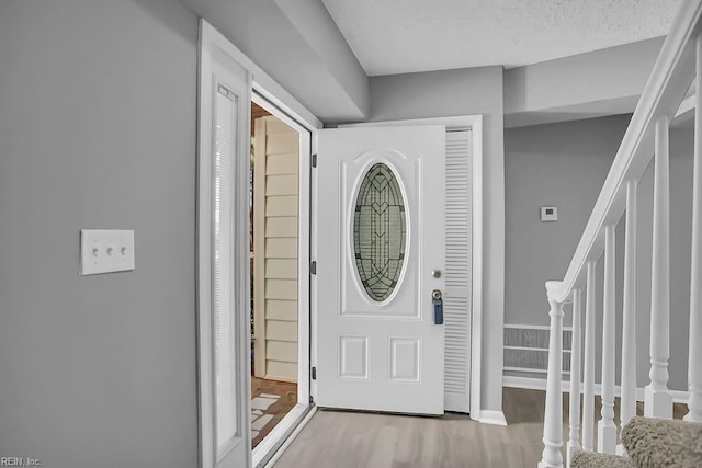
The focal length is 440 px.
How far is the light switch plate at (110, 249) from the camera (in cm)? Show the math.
Edges: (80, 252), (134, 252)
Real size ≈ 15.0 cm
Size in the image = 134 - 80 = 54 px
Depth = focal length · real size / size in the image = 440 · 15.0 / 54 = 122.2 cm
